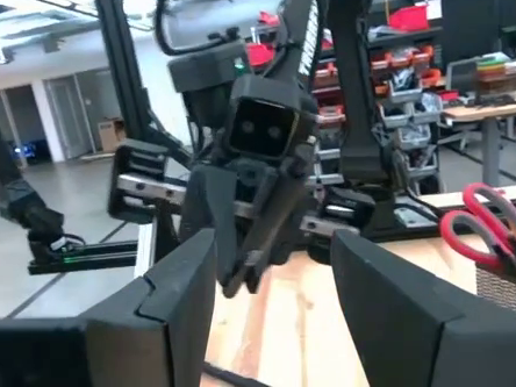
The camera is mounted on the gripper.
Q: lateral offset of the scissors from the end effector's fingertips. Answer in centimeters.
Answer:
right by 19.9
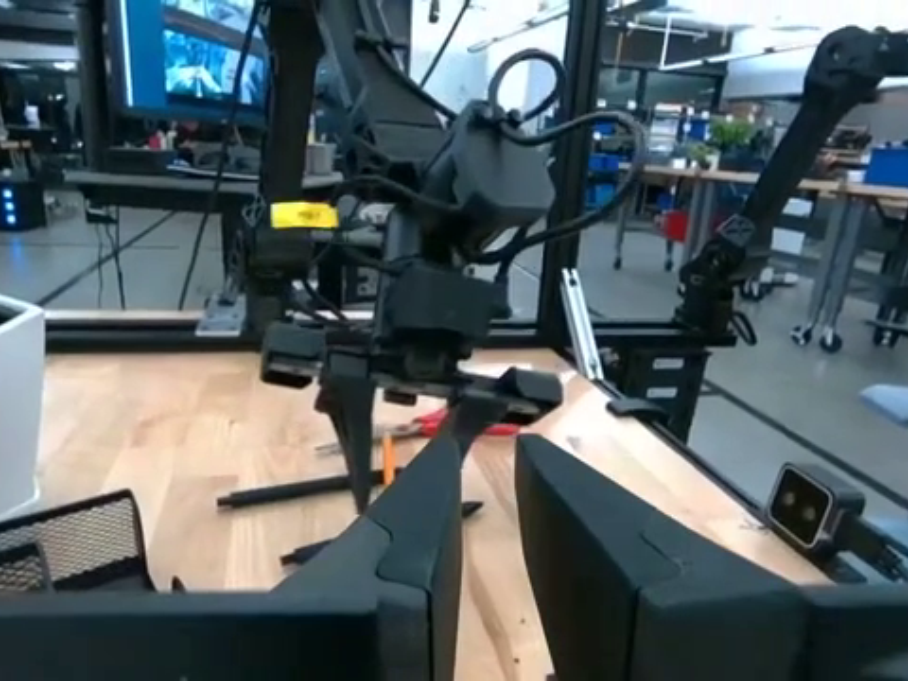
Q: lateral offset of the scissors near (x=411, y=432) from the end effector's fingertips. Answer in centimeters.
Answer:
left by 2.5
